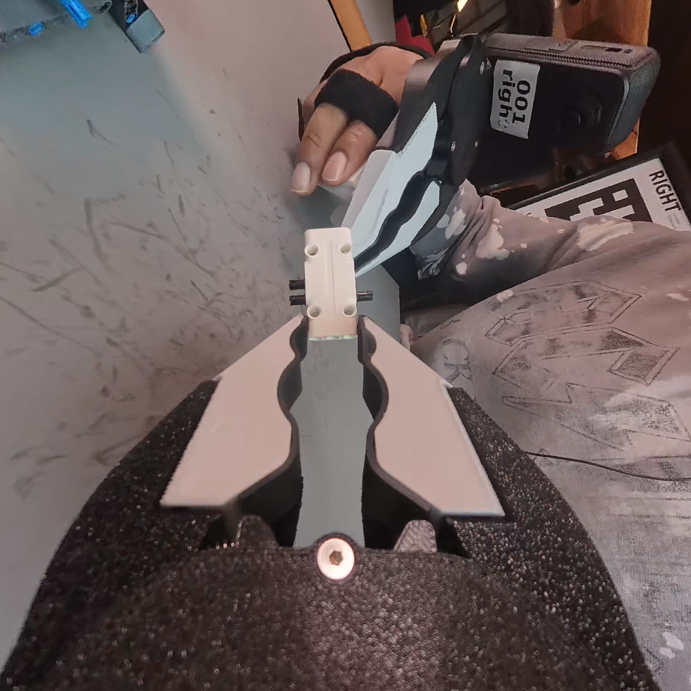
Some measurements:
Operator: Is the spot at (514, 480) more in the foreground than the spot at (308, 148)? Write 1 for yes and 0 for no.
Robot: 1
Operator: What's the range from the camera to the spot at (162, 347)?
Robot: In camera coordinates, the spot at (162, 347) has a depth of 12 cm.
Operator: how far is it the spot at (670, 120) to the spot at (308, 148)
Robot: The spot at (308, 148) lies at a distance from the spot at (670, 120) of about 518 cm.
Operator: Depth-wise, which is further back, the spot at (123, 247) or the spot at (526, 25)?
Robot: Of the spot at (123, 247) and the spot at (526, 25), the one sitting further away is the spot at (526, 25).
Operator: What distance separates the spot at (123, 247) from the spot at (514, 480)?
Robot: The real-world distance between the spot at (123, 247) and the spot at (514, 480) is approximately 15 cm.
Operator: What's the spatial distance between the spot at (162, 347) and the spot at (526, 25)?
Robot: The straight-line distance between the spot at (162, 347) and the spot at (526, 25) is 616 cm.
